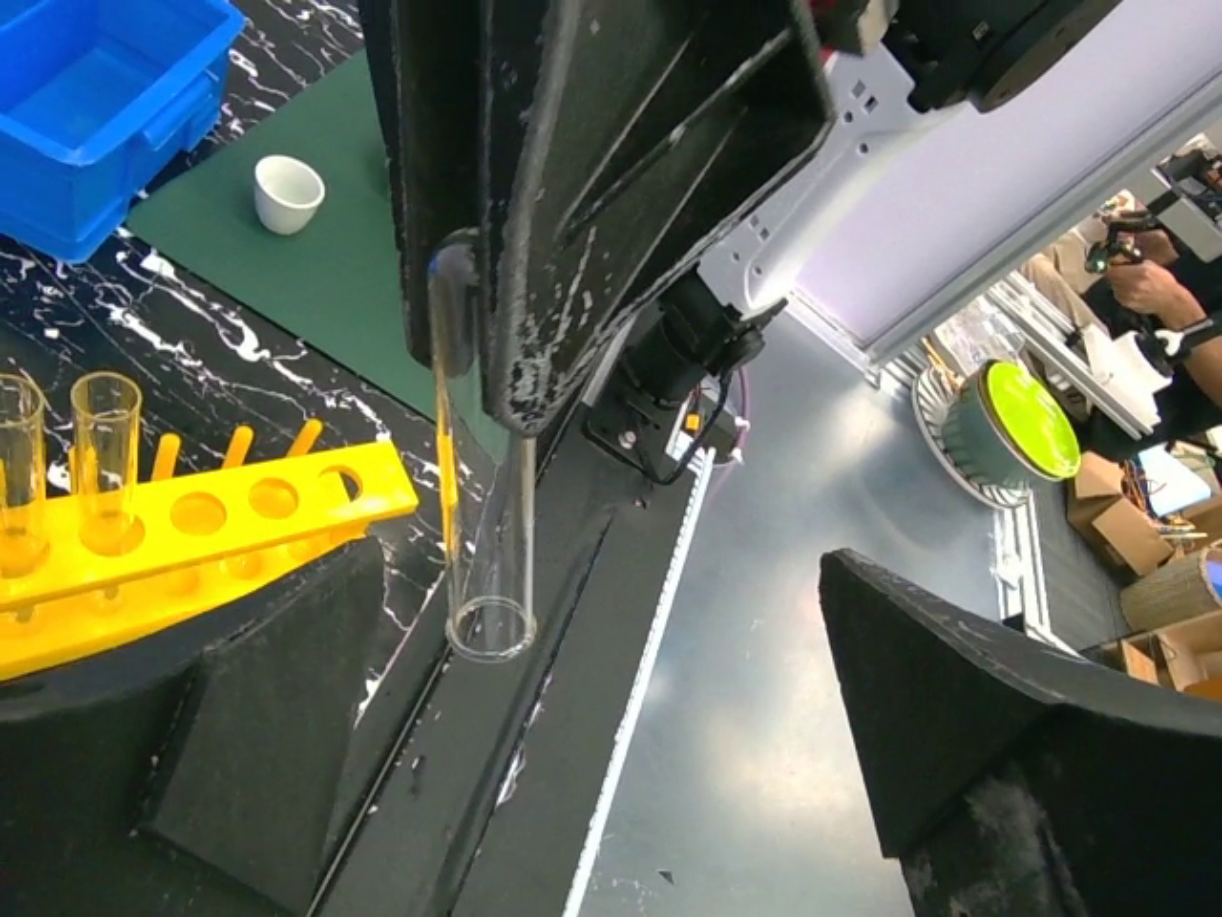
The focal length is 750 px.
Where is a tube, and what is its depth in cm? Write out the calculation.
Location: (485, 463)
Opposite edges: (439, 448), (534, 443)
Size in the image = sqrt((534 - 439)^2 + (448 - 443)^2) = 95 px
Actual size: about 1.8 cm
Depth = focal length * actual size / size in the image = 750 * 1.8 / 95 = 14.2 cm
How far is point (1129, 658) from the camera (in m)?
2.390
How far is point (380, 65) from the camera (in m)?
0.120
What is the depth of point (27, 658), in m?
0.322
